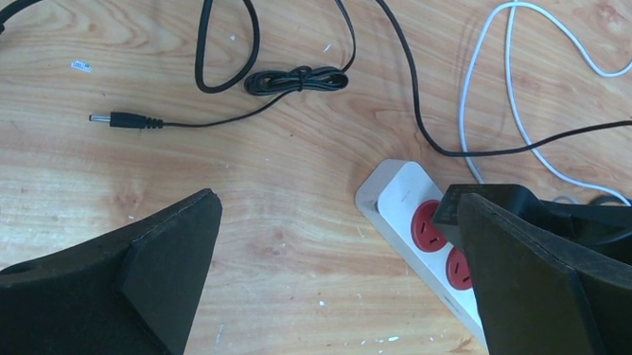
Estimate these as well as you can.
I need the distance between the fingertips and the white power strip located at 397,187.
5.1 inches
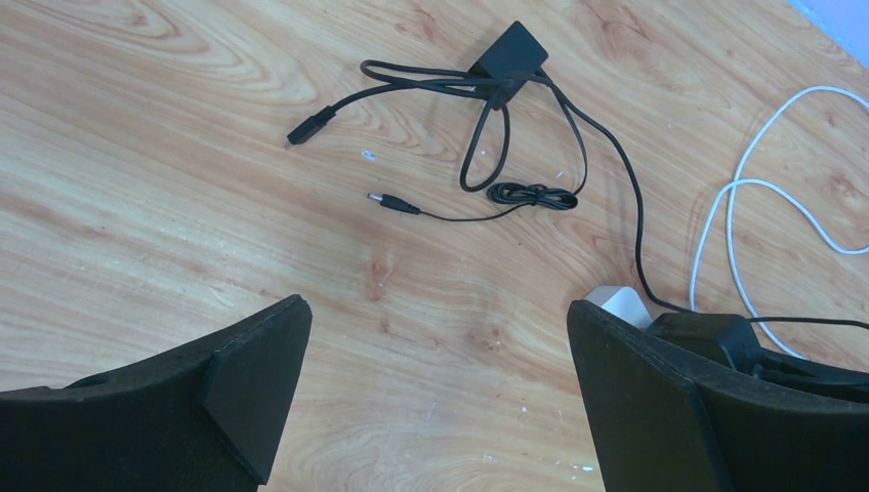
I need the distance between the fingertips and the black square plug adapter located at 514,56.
8.7 inches
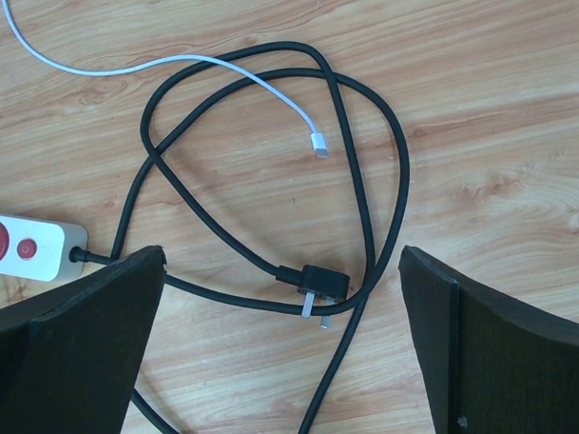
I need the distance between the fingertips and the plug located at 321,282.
5.5 inches
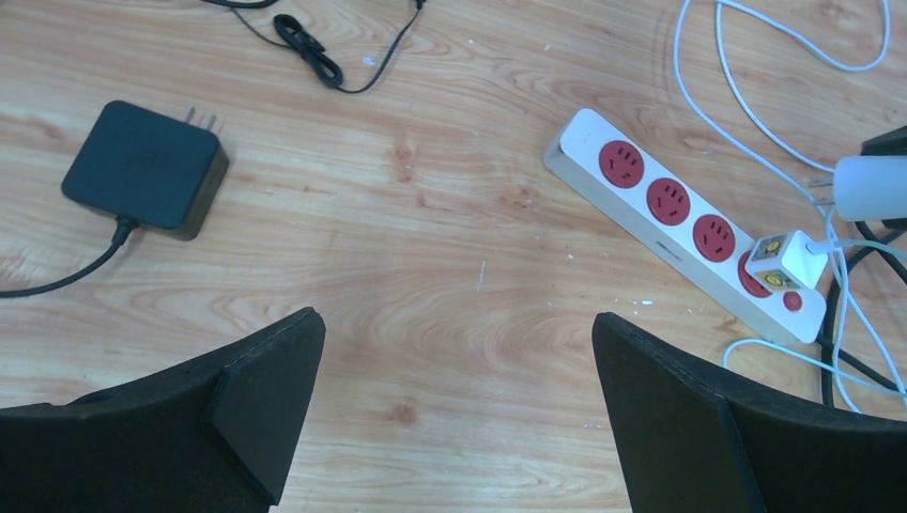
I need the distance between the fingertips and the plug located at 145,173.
8.3 inches
